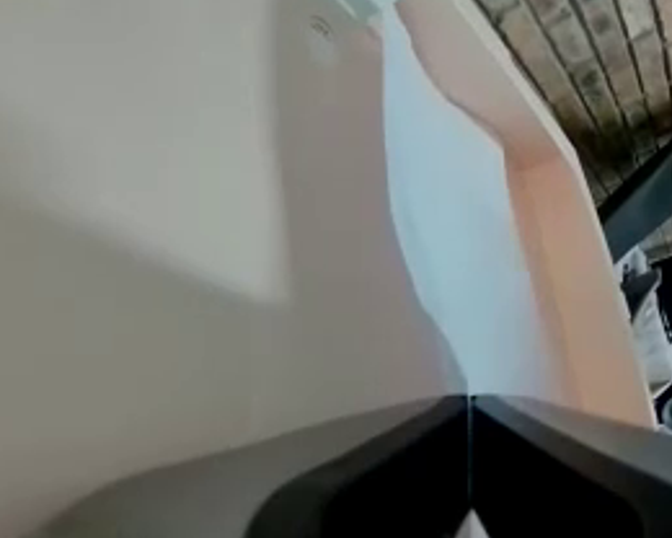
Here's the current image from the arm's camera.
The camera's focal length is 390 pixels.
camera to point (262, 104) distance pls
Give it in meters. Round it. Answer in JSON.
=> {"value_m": 0.13}
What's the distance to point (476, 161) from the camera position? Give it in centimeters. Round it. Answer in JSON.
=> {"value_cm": 24}
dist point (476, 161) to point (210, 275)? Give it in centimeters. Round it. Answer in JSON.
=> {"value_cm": 20}
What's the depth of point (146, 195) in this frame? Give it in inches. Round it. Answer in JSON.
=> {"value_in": 4}
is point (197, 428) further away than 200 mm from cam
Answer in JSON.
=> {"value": false}
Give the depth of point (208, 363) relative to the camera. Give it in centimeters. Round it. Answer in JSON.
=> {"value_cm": 10}
